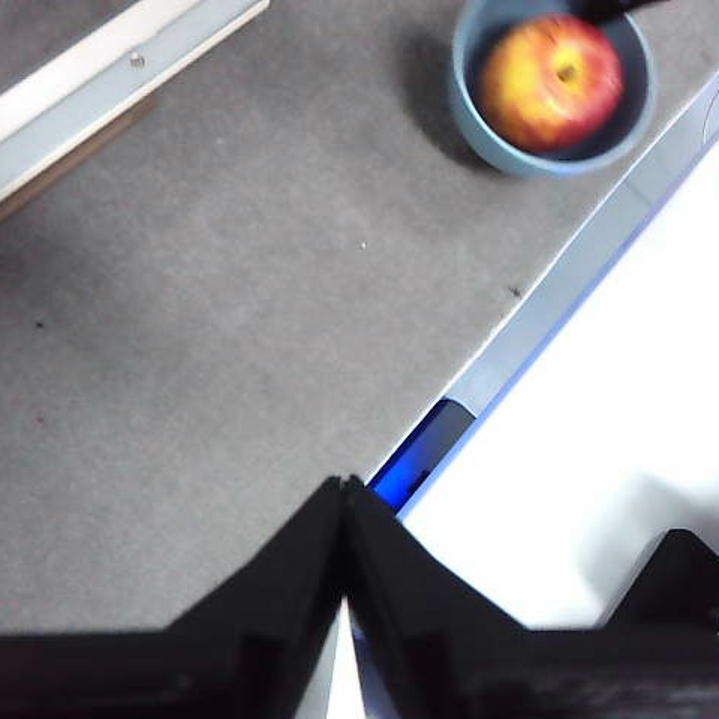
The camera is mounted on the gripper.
1. In order to align with the blue bowl at (486, 141), should the arm translate left or right?
[1] left
[2] right
[2]
2. What 3D move, in the hand's own frame, puts the fingertips on the apple at (551, 78)?
[1] 11.7 cm right / 8.5 cm down / 31.2 cm forward
[2] 11.7 cm right / 8.5 cm up / 31.2 cm forward
[3] 11.7 cm left / 8.5 cm up / 31.2 cm forward
[4] 11.7 cm left / 8.5 cm down / 31.2 cm forward
[2]
3. How far away along the pointing direction is the blue bowl at (486, 141) from the gripper fingertips?
[1] 30.9 cm
[2] 47.6 cm
[1]
